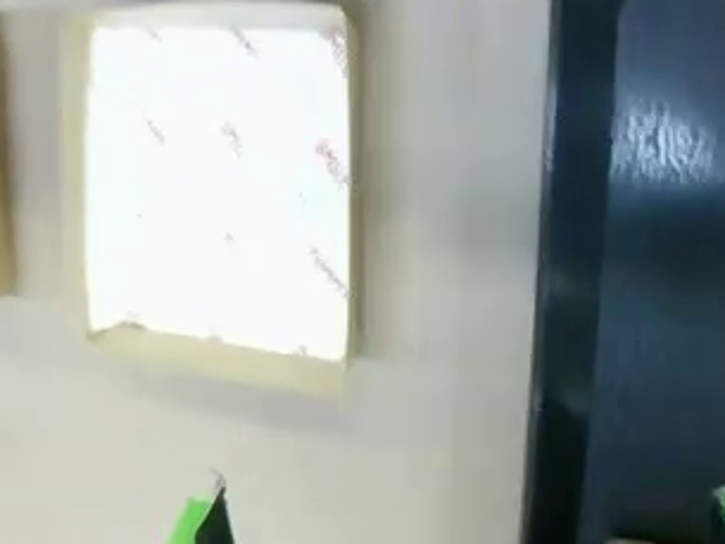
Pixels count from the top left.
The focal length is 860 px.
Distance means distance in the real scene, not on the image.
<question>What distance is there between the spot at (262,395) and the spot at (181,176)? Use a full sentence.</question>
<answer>The spot at (262,395) and the spot at (181,176) are 10.2 cm apart.</answer>
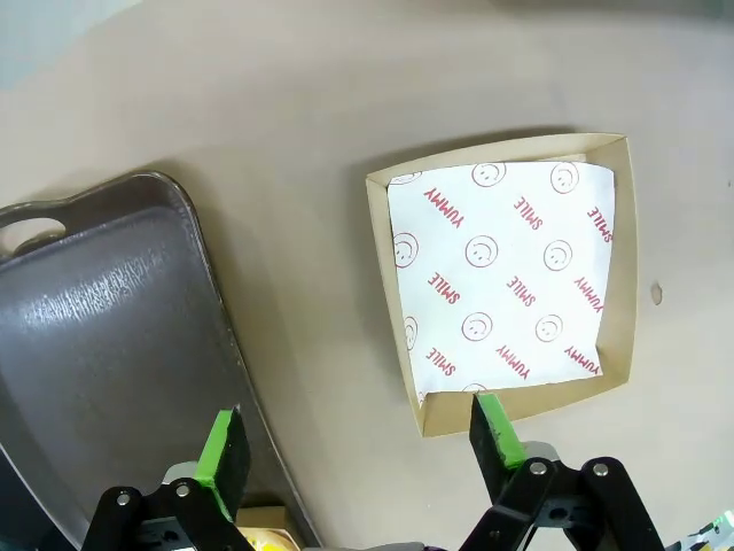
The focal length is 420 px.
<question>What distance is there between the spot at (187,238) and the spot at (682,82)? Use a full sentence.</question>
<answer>The spot at (187,238) and the spot at (682,82) are 31.0 cm apart.</answer>
